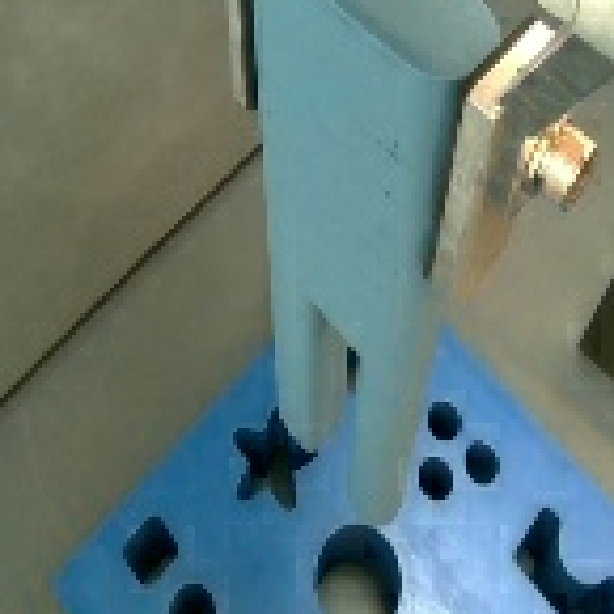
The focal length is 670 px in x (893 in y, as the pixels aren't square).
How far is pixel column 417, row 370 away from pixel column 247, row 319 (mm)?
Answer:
288 mm
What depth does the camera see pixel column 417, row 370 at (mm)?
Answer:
177 mm
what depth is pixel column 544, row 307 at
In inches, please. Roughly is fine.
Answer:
18 in
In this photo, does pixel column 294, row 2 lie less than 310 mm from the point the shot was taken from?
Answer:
Yes
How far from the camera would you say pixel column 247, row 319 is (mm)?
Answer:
456 mm
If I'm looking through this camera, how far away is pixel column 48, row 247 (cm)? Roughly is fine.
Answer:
43 cm
